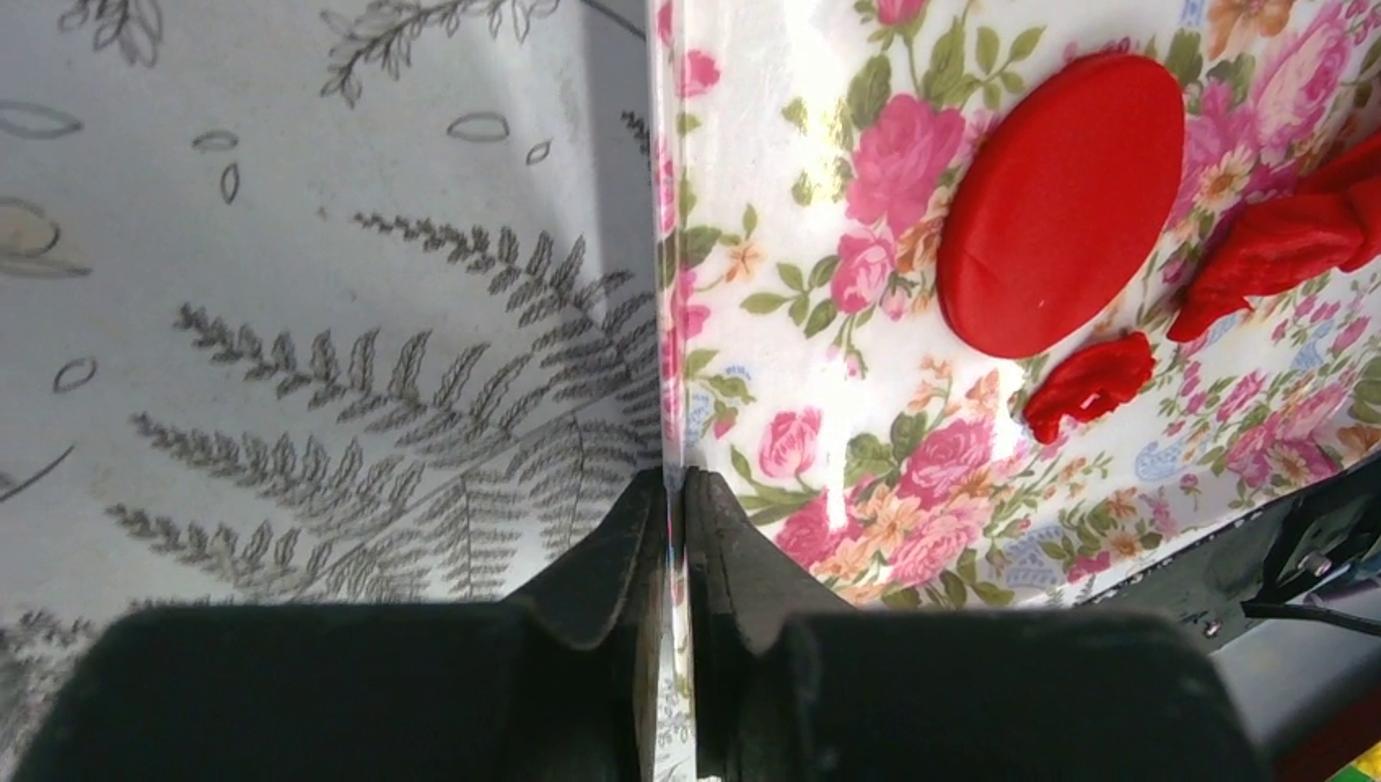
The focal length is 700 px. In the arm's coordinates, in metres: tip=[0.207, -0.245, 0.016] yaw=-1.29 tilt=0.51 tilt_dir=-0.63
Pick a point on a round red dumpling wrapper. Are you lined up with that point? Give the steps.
Round red dumpling wrapper: pixel (1072, 180)
Spot straight below the gripper: (683, 486)
Gap right in the image ~ 0.083 m
Gap up in the image ~ 0.058 m
Image right, in the arm's axes = (cos(yaw), sin(yaw)) = (cos(-1.29), sin(-1.29)) = (0.277, -0.961)
Image up, in the arm's axes = (-sin(yaw), cos(yaw)) = (0.961, 0.277)
Move = gap right * image right + gap up * image up = 0.083 * (0.277, -0.961) + 0.058 * (0.961, 0.277) = (0.079, -0.064) m
New position = tip + move = (0.207, -0.245) + (0.079, -0.064) = (0.286, -0.309) m
Distance to move = sqrt(0.079**2 + (-0.064)**2) = 0.102 m
Lined up (within 0.02 m)? 0.102 >= 0.02, so no
